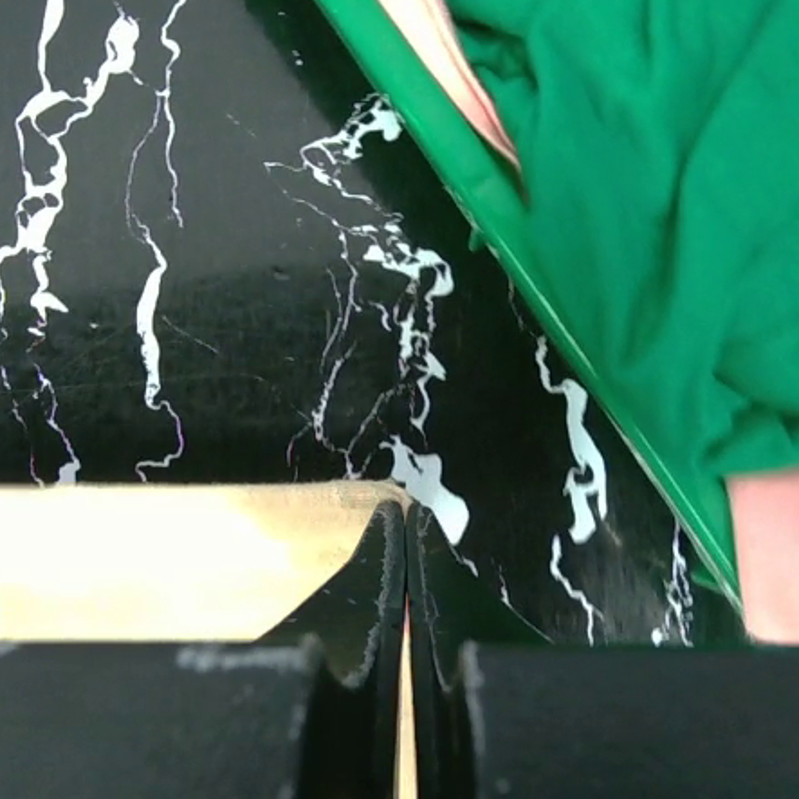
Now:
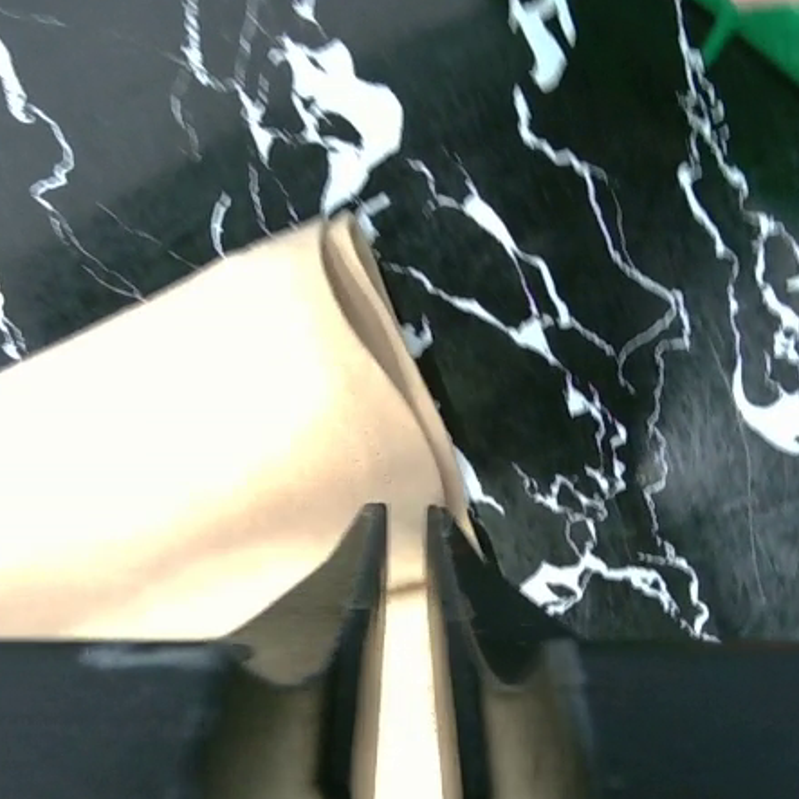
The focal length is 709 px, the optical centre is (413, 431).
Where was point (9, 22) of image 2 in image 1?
[171, 332]
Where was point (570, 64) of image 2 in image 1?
[598, 532]
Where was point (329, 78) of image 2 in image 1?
[420, 475]
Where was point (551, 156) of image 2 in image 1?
[567, 590]
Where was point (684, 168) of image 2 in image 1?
[657, 631]
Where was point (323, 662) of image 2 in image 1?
on the gripper
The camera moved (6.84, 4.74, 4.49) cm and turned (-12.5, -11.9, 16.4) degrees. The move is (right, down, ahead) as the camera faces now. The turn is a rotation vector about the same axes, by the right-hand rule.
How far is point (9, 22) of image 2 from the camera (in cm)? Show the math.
Match in image 1: (171, 332)
Lens distortion: small
With the camera's turn undone = (171, 332) rotated by (12.5, 11.9, -16.4) degrees = (279, 231)
Disparity in x = 279 − 9 = 270 px
Pixels from centre = 279 − 413 = -134 px
Depth = (focal length × move right − pixels from centre × move ahead) ÷ disparity = (709 × 6.84 − (-134) × 4.49) ÷ 270 = (4849.56 − (-601.66)) ÷ 270 = 5451.22 ÷ 270 = 20.2 cm
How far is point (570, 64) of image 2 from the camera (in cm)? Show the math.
Match in image 1: (598, 532)
Lens distortion: small
With the camera's turn undone = (598, 532) rotated by (12.5, 11.9, -16.4) degrees = (766, 297)
Disparity in y = 297 − 64 = 233 px
Pixels from centre = 297 − 431 = -134 px
Depth = (focal length × move down − pixels from centre × move ahead) ÷ disparity = (709 × 4.74 − (-134) × 4.49) ÷ 233 = (3360.66 − (-601.66)) ÷ 233 = 3962.32 ÷ 233 = 17.0 cm
